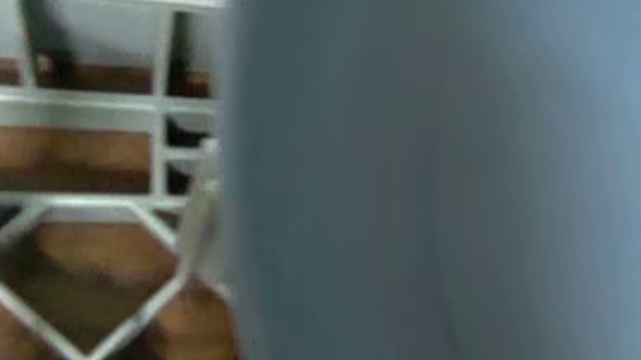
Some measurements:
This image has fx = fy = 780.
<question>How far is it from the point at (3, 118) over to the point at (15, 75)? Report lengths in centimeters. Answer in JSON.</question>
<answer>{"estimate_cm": 1.3}</answer>
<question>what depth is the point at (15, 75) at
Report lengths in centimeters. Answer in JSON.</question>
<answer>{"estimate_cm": 22.6}</answer>
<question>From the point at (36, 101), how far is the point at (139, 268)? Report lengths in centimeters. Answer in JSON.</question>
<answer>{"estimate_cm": 5.1}</answer>
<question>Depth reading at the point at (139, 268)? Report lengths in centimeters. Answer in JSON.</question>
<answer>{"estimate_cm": 22.4}</answer>
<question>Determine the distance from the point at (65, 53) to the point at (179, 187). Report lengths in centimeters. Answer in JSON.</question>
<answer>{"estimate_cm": 4.5}</answer>
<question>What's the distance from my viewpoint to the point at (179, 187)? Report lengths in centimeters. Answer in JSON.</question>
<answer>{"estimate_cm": 22.8}</answer>
